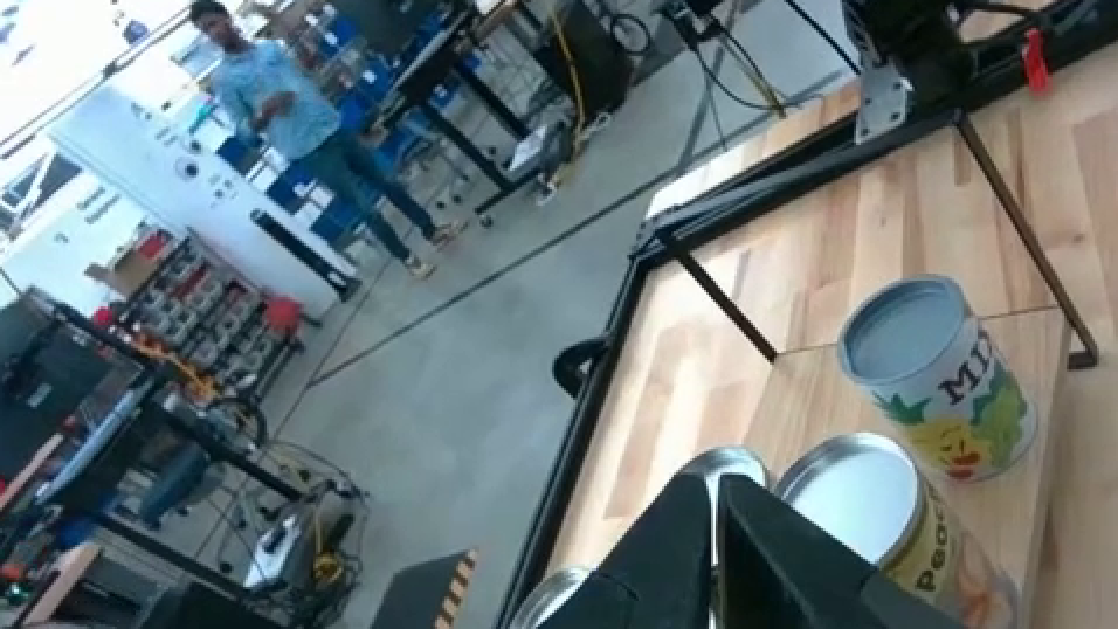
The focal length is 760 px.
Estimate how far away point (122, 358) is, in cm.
309.9
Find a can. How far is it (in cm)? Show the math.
Position in the image: (920, 354)
Edges: (879, 294), (992, 474)
Size in pixels = √((992 - 879)² + (474 - 294)²) = 213 px
Real size ≈ 10.5 cm
Depth = focal length × real size / size in pixels = 760 × 10.5 / 213 = 37.5 cm
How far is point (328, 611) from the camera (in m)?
3.007
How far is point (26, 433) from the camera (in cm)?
279.7
